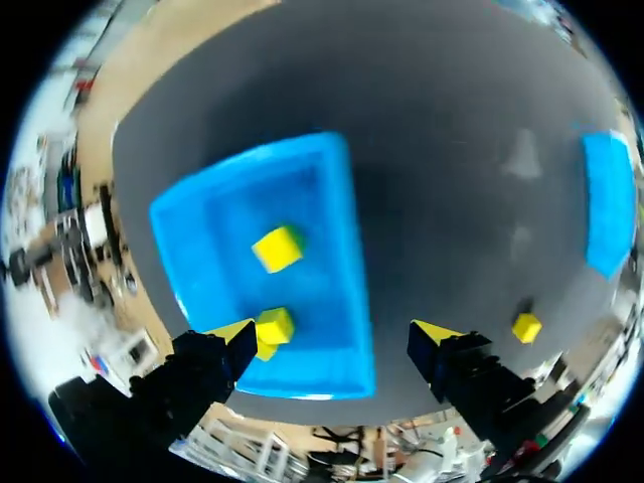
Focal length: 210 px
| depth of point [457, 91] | 0.14 m |
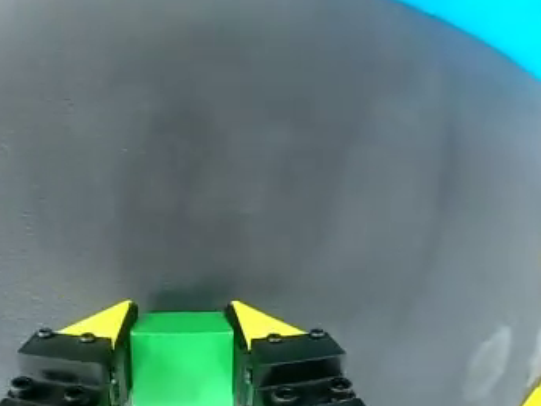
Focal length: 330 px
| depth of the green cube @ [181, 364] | 0.08 m |
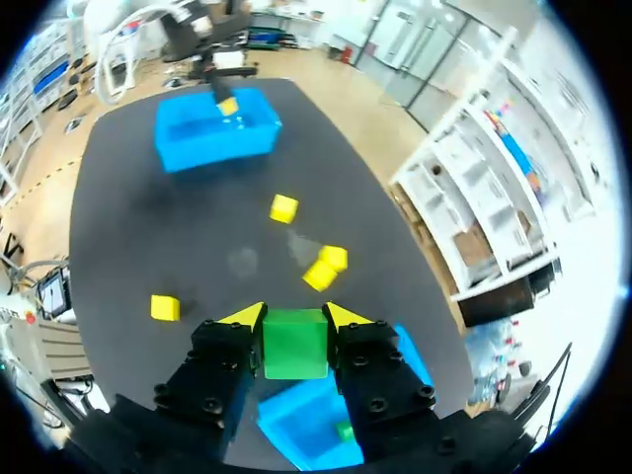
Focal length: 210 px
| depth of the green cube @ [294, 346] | 0.09 m |
